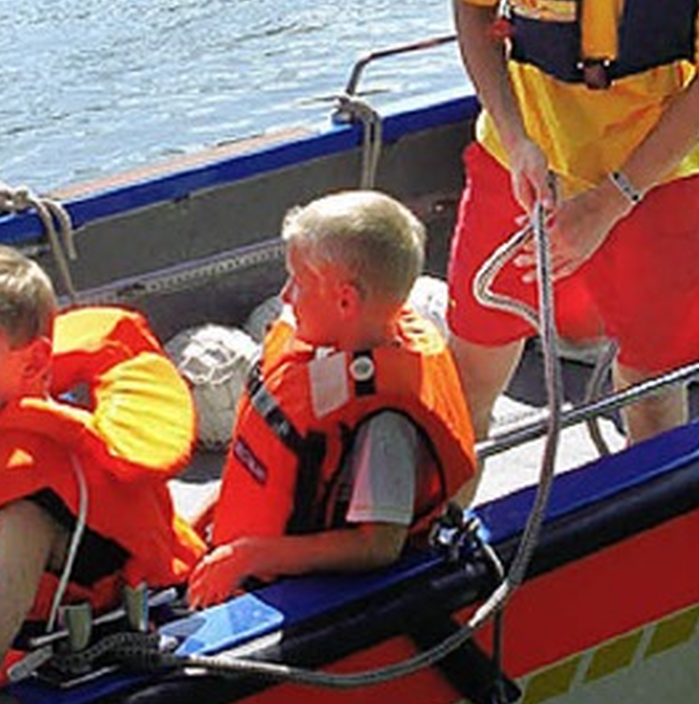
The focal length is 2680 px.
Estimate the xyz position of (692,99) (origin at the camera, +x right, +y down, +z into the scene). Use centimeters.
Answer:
(52, -39, 407)

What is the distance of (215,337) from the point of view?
503 cm

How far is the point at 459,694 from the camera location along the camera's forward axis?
4028 millimetres

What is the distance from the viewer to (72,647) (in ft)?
11.7

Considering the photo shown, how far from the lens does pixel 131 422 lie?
12.1ft

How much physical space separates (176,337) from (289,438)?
1414 mm

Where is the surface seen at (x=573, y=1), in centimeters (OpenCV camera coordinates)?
(35, -54, 412)

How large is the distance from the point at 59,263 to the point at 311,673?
1.49 metres

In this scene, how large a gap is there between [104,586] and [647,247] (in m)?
1.08

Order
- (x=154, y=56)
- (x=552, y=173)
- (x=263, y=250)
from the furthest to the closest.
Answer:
(x=154, y=56) > (x=263, y=250) > (x=552, y=173)

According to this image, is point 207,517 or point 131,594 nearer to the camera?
point 131,594

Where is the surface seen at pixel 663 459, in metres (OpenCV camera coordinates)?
(0.49, 0.17, 4.21)

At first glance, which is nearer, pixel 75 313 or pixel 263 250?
pixel 75 313

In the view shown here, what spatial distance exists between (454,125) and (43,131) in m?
3.92

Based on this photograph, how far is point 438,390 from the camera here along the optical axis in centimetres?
380

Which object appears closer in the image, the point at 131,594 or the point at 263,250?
the point at 131,594

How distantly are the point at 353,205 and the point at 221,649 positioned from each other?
0.63 metres

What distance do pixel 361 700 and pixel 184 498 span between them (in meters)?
0.99

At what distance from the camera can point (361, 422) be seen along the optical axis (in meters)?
3.74

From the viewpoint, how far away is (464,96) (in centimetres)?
572

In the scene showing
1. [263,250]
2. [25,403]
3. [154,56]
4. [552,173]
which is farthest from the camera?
[154,56]

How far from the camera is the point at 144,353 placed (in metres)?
3.91

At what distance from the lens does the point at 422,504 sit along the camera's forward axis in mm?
3879
